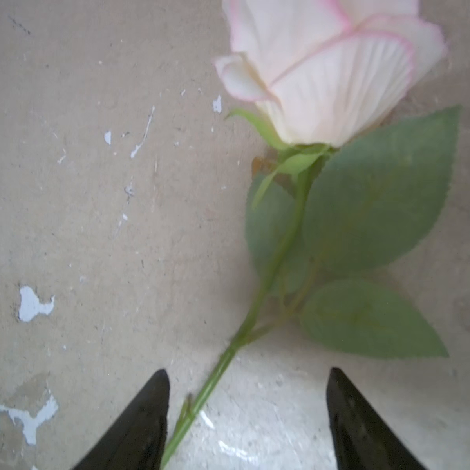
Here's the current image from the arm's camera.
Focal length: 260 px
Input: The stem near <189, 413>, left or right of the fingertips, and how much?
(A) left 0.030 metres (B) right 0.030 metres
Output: A
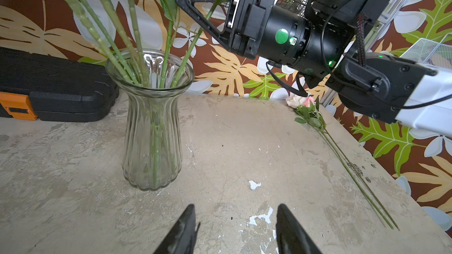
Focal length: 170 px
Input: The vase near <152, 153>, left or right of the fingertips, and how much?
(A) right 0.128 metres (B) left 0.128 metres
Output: B
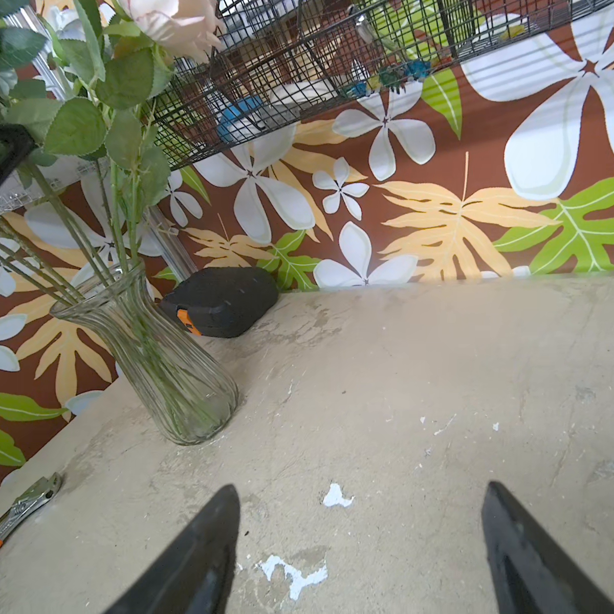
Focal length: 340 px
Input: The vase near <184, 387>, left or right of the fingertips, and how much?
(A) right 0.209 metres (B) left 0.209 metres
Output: B
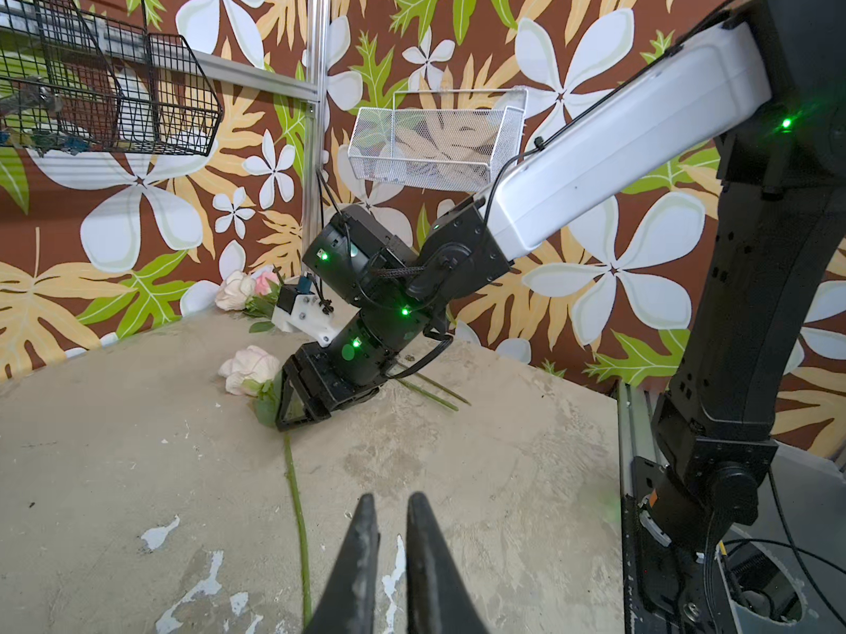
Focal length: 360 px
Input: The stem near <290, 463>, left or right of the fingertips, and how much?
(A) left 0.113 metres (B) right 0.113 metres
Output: A
